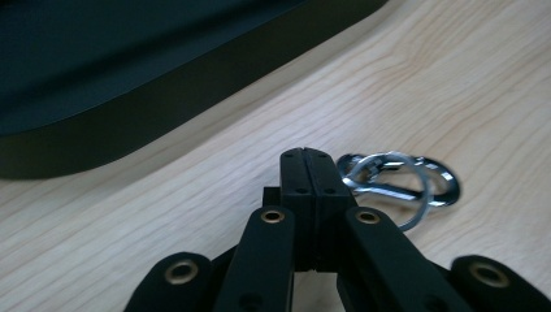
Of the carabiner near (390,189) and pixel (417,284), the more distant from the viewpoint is the carabiner near (390,189).
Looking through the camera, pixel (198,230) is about eleven centimetres away.
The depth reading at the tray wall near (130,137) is twelve centimetres.
